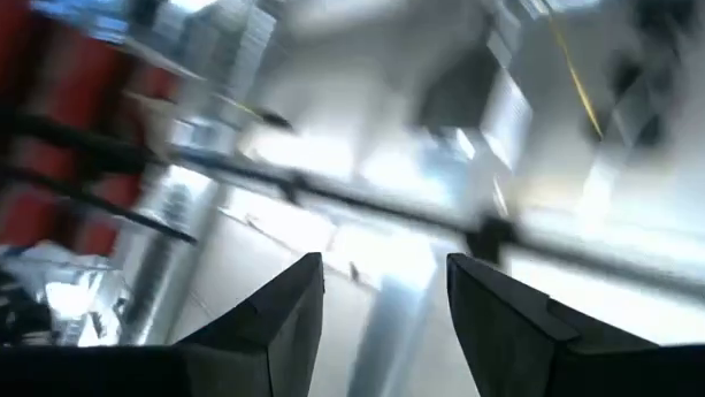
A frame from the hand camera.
Q1. Between the spot at <169, 77> and the spot at <148, 68>, how far is it in feet? Answer in a sentence.
A1. The real-world distance between the spot at <148, 68> and the spot at <169, 77> is approximately 0.4 feet.

Q2. Between the spot at <4, 298> and the spot at <110, 46>, how far is it in feet? Answer in a sentence.
A2. The real-world distance between the spot at <110, 46> and the spot at <4, 298> is approximately 6.1 feet.

Q3. Between the spot at <13, 222> and the spot at <79, 99>, how far is it in feet? Answer in a sentence.
A3. The real-world distance between the spot at <79, 99> and the spot at <13, 222> is approximately 2.1 feet.

Q4. Estimate depth: the spot at <148, 68>. Measure in feet. Answer in a sentence.
A4. The spot at <148, 68> sits 6.5 feet from the camera.

Q5. Tell me which of the spot at <176, 298> and the spot at <169, 77> is more distant from the lens. Answer in a sentence.
A5. Comparing the spot at <176, 298> with the spot at <169, 77>, the object at greater depth is the spot at <176, 298>.

Q6. Pick the farther one: the spot at <79, 99> or the spot at <4, 298>. Answer in a sentence.
A6. Between the spot at <4, 298> and the spot at <79, 99>, the one that lies farther from the camera is the spot at <79, 99>.

Q7. How far is the spot at <13, 222> from me, looking through this camera in feet? Answer in a sentence.
A7. The distance between the camera and the spot at <13, 222> comes out to 5.5 feet.

Q8. Could you estimate how far the spot at <110, 46> is from the camera in feet? Answer in a sentence.
A8. Judging by eye, the spot at <110, 46> is 6.1 feet from the camera.

